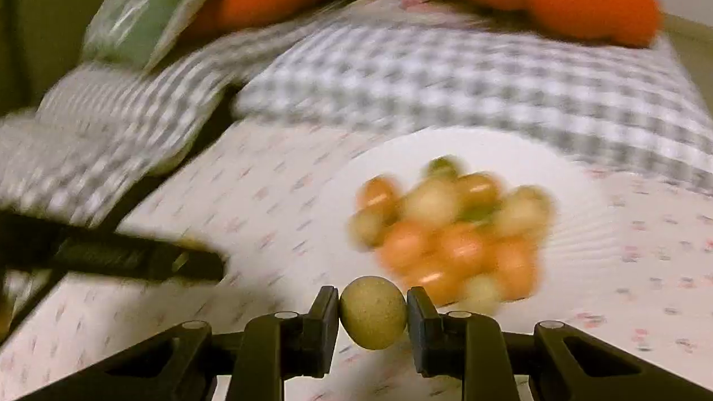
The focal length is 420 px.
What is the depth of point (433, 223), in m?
0.28
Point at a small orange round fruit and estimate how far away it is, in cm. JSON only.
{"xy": [404, 245], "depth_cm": 26.0}
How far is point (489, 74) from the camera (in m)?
0.40
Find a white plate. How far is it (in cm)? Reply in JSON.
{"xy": [580, 251], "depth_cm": 25.5}
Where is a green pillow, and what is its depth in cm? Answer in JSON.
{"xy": [138, 11], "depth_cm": 47.9}
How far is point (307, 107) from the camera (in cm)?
46.6
